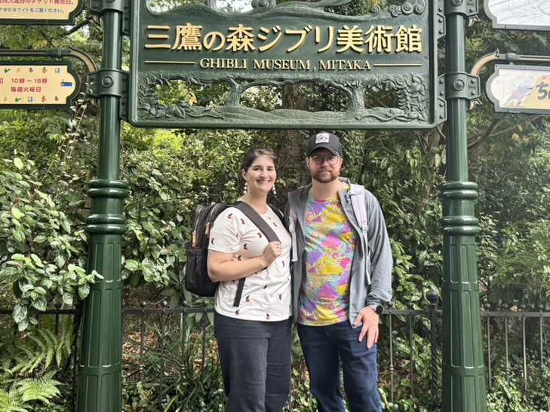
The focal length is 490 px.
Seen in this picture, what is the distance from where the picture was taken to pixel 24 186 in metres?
3.68

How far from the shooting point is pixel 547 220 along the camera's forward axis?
4.56 meters

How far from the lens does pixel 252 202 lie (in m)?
2.90

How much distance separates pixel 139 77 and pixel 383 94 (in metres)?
2.91

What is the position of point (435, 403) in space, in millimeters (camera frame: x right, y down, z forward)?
(1313, 1609, 4006)

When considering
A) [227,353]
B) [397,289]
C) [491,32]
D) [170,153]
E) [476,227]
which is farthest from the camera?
[170,153]

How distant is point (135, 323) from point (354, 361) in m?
3.73

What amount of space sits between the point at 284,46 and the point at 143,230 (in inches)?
77.1

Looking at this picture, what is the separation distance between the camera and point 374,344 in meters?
2.98

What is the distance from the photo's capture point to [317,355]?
3.02 metres

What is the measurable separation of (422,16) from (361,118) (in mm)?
960

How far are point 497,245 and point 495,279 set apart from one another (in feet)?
1.99

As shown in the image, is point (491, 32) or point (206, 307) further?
point (491, 32)

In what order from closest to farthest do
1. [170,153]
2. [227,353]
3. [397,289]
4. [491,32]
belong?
1. [227,353]
2. [397,289]
3. [491,32]
4. [170,153]

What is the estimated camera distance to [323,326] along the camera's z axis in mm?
2947

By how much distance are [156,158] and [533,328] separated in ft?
14.1

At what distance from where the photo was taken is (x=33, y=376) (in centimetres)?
395

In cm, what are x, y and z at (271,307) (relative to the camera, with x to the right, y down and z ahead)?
(-2, 57, 278)

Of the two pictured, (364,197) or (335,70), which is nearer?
(364,197)

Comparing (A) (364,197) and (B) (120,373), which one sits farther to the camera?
(B) (120,373)

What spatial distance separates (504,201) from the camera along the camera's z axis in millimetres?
5546

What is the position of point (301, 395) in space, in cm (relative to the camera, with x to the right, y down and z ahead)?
(22, 156, 411)

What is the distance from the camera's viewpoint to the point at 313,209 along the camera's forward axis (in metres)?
3.04
